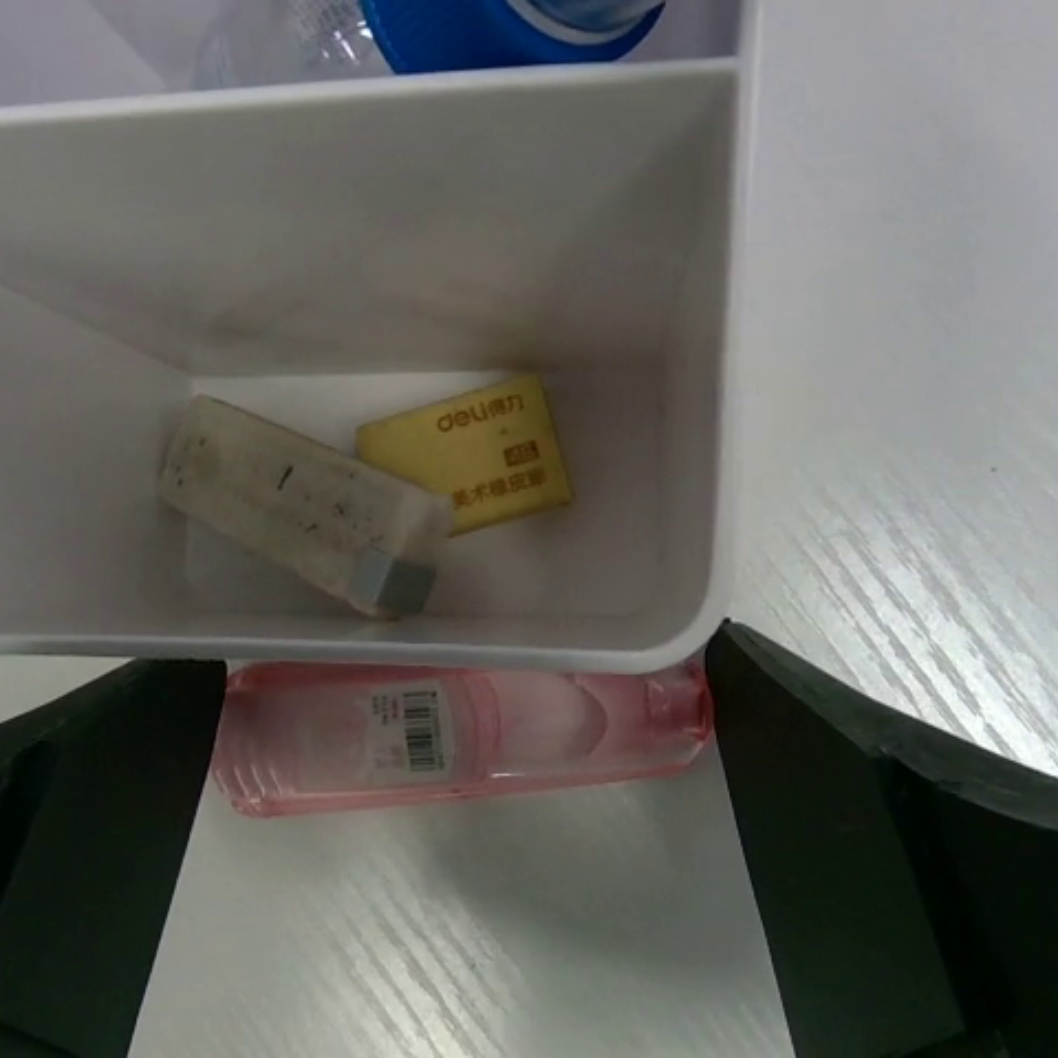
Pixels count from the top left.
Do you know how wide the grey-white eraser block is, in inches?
~0.8 inches
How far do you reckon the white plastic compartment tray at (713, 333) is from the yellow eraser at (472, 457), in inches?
~2.5 inches
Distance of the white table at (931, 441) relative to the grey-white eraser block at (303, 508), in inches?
~4.1 inches
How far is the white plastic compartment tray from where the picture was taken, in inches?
~3.2 inches
